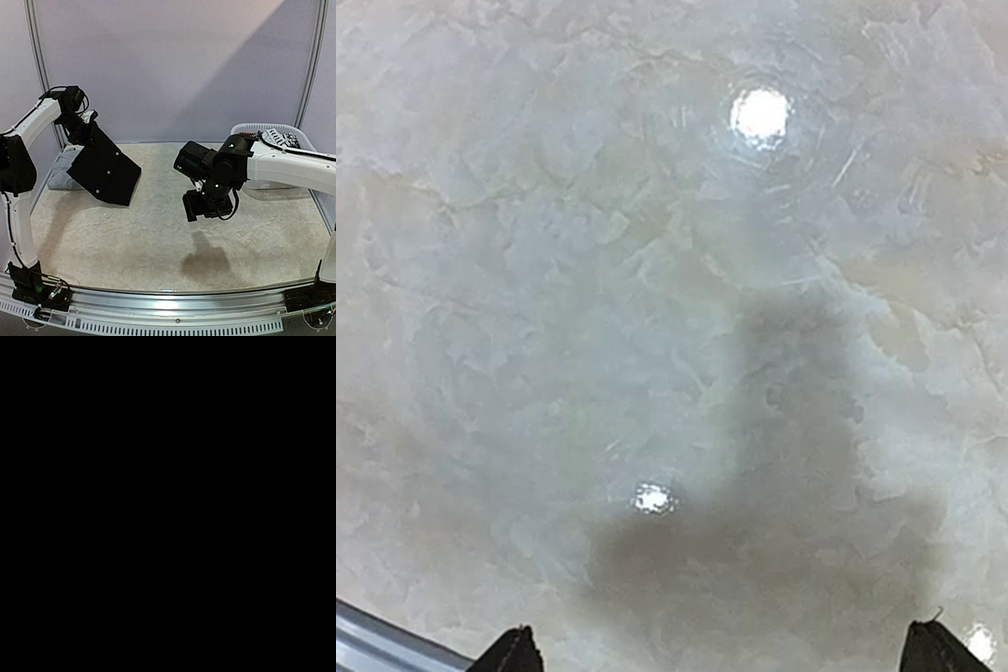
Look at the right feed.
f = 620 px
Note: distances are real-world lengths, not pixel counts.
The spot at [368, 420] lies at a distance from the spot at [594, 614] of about 12.9 centimetres.
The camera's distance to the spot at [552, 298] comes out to 22.8 centimetres.
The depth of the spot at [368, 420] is 25.1 centimetres.
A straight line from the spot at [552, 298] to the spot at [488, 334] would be 3.1 centimetres long.
